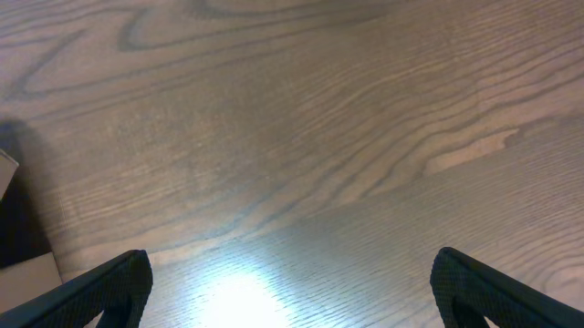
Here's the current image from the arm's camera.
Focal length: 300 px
Looking at this photo, what's the depth of the spot at (370, 117)?
A: 19 inches
B: 13 inches
C: 9 inches
D: 6 inches
Answer: B
What's the distance from my viewpoint to the spot at (377, 157)?
A: 27 inches
B: 7 inches
C: 3 inches
D: 13 inches
Answer: D
How far away does the spot at (48, 92) sit from the point where this was shot?
A: 7 inches
B: 13 inches
C: 23 inches
Answer: B
